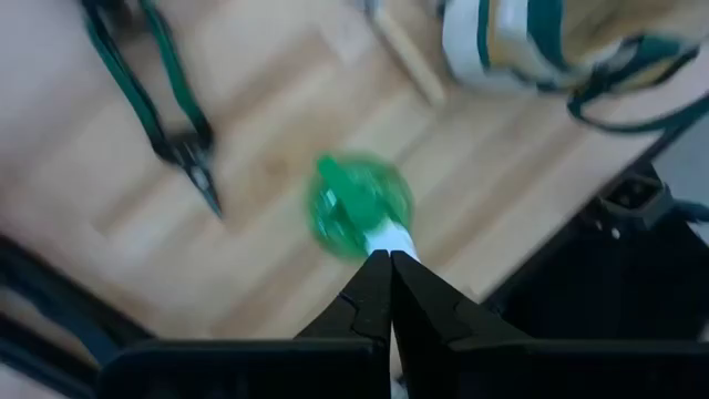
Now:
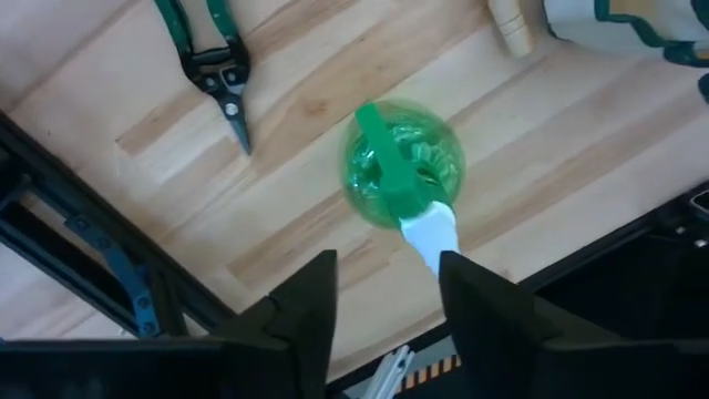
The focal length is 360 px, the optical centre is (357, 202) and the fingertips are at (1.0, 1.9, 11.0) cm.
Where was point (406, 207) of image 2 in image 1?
[368, 224]
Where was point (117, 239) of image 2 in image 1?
[95, 319]
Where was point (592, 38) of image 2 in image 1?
[487, 82]
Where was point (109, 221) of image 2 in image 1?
[87, 305]
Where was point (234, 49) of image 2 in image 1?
[199, 128]
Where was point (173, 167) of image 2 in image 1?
[147, 242]
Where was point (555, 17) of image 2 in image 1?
[458, 69]
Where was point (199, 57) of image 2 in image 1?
[169, 137]
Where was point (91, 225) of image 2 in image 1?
[67, 309]
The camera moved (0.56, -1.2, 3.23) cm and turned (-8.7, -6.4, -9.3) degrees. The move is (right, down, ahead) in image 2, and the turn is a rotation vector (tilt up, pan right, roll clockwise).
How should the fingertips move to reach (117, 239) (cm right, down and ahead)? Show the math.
Same point in image 1: (95, 319)
Lens distortion: small
Without the rotation = (95, 319) rotated by (8.7, 6.4, 9.3) degrees = (148, 219)
Parallax in x = 148 − 117 = 31 px
Pixels from centre = 148 − 357 = -209 px
Depth = (focal length × move right − pixels from centre × move ahead) / parallax = (360 × 0.56 − (-209) × 3.23) / 31 = (201.6 − (-675.07)) / 31 = 876.67 / 31 = 28.3 cm
Right of the camera ≈ -19.1 cm
Down from the camera ≈ 3.0 cm
Offset = (right, down, depth) − fingertips = (-19.1, 3.0, 28.3) − (1.0, 1.9, 11.0) = (-20.1, 1.1, 17.3) cm
Would the fingertips close on that exact spot? no
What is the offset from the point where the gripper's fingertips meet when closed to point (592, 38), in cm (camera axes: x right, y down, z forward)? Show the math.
Same point in image 1: (487, 82)
Lens distortion: small
Without the rotation = (487, 82) rotated by (8.7, 6.4, 9.3) degrees = (570, 39)
Parallax in x = 570 − 592 = -22 px
Pixels from centre = 570 − 357 = 213 px
Depth = (focal length × move right − pixels from centre × move ahead) / parallax = (360 × 0.56 − 213 × 3.23) / (-22) = (201.6 − 687.99) / (-22) = -486.39 / (-22) = 22.1 cm
Right of the camera ≈ 14.6 cm
Down from the camera ≈ -10.3 cm
Offset = (right, down, depth) − fingertips = (14.6, -10.3, 22.1) − (1.0, 1.9, 11.0) = (13.6, -12.2, 11.1) cm
Would the fingertips close on that exact spot? no
